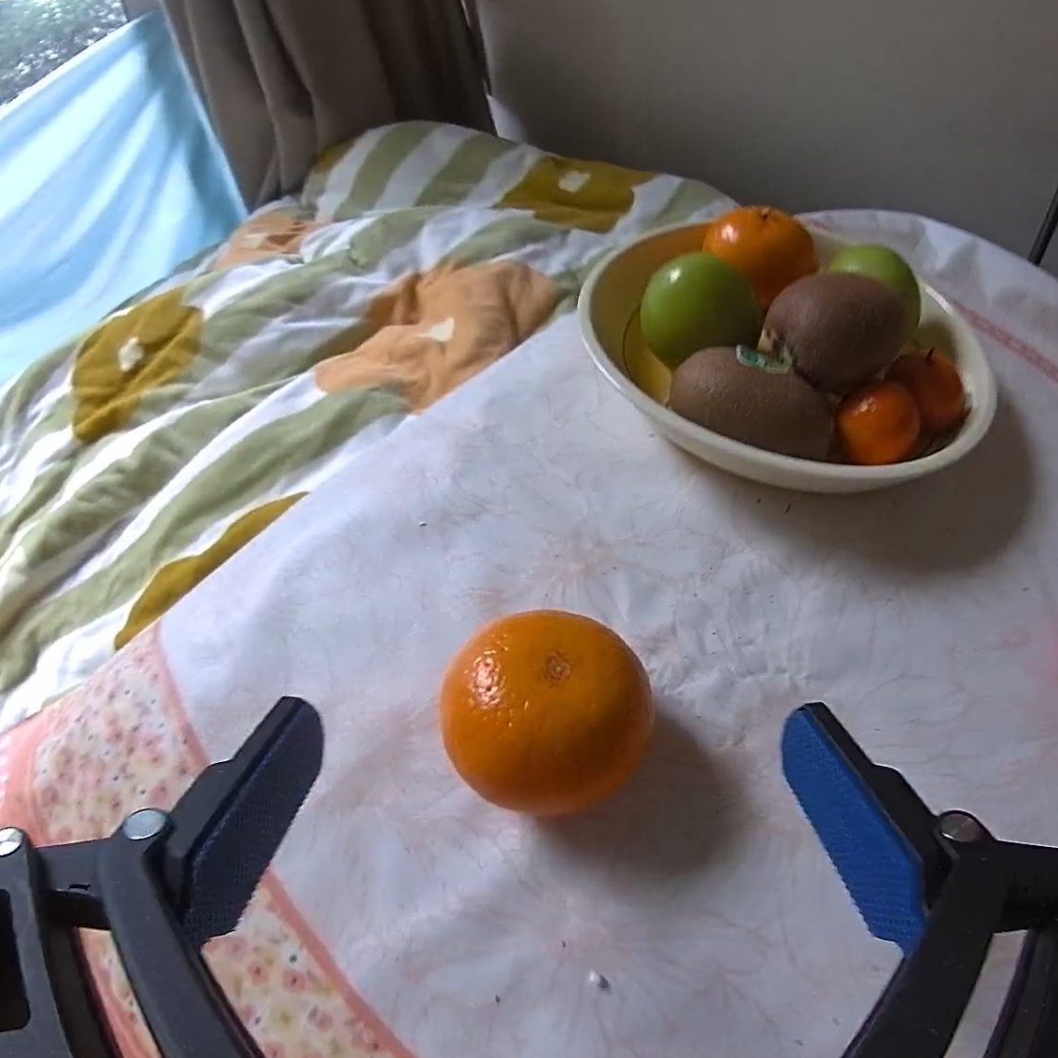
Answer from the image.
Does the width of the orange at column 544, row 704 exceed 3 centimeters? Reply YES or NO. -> YES.
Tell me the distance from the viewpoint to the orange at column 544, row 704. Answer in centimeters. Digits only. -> 13.3
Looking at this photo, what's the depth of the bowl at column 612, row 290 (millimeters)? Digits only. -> 256
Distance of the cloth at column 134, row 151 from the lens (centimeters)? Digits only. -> 74.5
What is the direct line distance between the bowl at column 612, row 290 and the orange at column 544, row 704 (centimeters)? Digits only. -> 20.3
